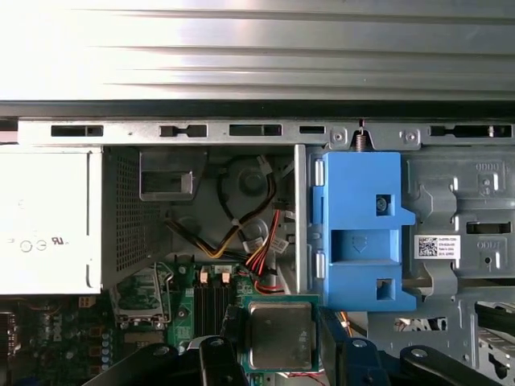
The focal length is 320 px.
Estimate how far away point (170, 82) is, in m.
0.334
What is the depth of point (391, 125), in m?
0.167
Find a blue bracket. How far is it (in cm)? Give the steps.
Location: (360, 213)
Endpoints: (363, 152), (364, 310)
Size in pixels = √((364 - 363)² + (310 - 152)²) = 158 px
True size ≈ 8.1 cm
Depth = focal length · true size / size in pixels = 320 · 8.1 / 158 = 16.4 cm
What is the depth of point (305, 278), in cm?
16.5
